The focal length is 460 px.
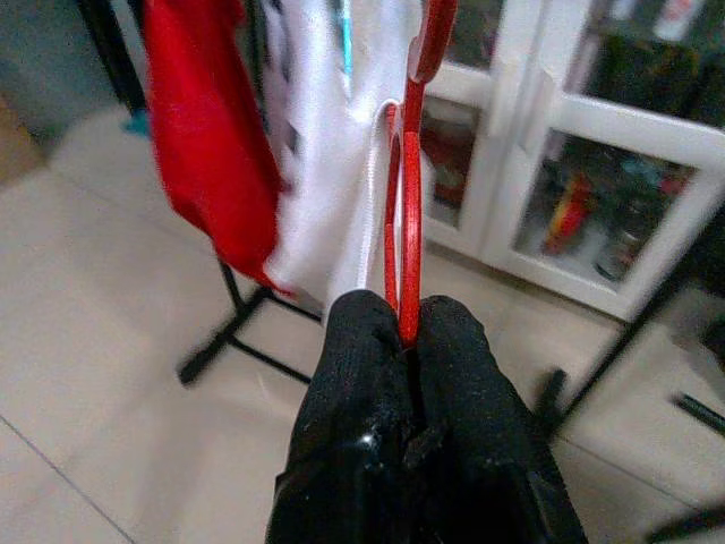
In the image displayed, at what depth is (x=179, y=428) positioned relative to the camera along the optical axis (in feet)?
2.924

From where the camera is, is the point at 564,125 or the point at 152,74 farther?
the point at 564,125

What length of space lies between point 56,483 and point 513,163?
1.048 metres

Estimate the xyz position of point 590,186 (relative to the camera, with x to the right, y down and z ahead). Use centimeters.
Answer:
(46.7, -16.2, 92.4)

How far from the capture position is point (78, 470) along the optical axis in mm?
848

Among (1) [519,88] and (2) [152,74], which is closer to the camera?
(2) [152,74]

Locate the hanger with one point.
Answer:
[408, 227]

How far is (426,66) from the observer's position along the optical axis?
0.090 metres

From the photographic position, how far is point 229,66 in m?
0.420

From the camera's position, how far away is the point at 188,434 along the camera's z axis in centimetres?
88.5

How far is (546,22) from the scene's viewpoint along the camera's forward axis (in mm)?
737

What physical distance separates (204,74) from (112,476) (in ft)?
2.536

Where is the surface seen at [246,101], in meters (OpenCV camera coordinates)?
(-0.109, -0.160, 0.447)

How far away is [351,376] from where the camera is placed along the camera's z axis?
0.066m

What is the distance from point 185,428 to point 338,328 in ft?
3.041

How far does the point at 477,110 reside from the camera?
3.081 feet

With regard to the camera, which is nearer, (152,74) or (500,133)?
(152,74)

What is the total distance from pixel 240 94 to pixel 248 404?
2.164 ft
